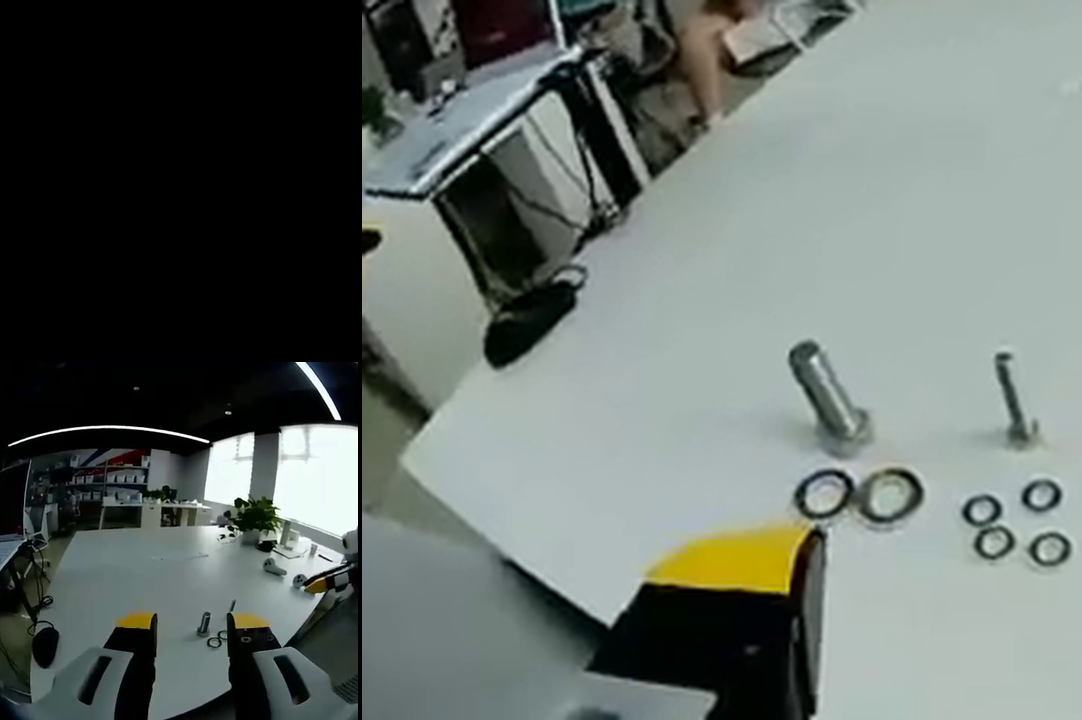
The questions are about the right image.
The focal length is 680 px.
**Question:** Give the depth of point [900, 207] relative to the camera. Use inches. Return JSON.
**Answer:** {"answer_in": 20.8}

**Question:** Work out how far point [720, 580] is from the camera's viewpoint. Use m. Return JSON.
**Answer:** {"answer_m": 0.096}

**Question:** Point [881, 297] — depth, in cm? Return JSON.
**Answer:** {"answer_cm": 45.8}

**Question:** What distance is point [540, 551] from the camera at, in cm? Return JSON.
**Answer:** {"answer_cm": 43.4}

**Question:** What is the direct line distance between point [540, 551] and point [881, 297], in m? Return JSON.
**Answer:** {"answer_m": 0.293}

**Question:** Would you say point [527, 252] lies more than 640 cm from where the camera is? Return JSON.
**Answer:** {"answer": false}

